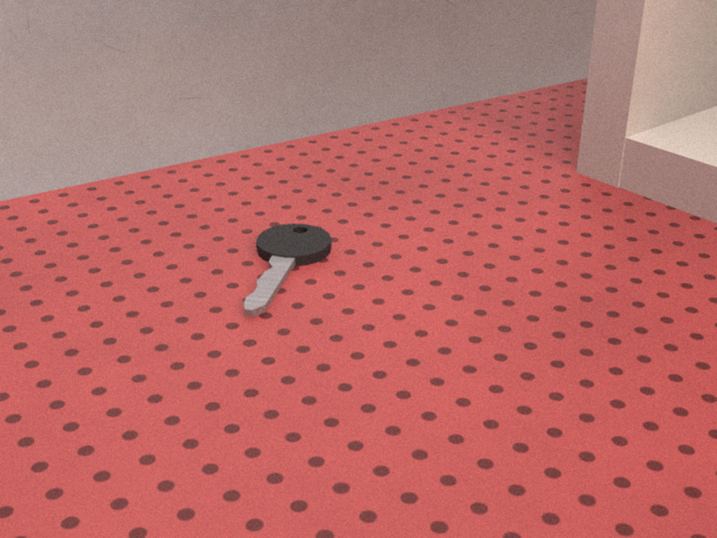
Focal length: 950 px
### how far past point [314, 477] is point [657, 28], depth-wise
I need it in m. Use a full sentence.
Behind point [314, 477], at a greater camera distance, sits point [657, 28], by 0.101 metres.

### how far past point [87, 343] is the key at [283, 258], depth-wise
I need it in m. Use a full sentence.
Behind point [87, 343], at a greater camera distance, sits the key at [283, 258], by 0.031 metres.

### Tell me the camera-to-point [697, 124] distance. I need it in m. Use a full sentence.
The range from the camera to point [697, 124] is 0.291 metres.

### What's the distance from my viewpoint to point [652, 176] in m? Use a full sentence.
Point [652, 176] appears at a camera distance of 0.277 metres.

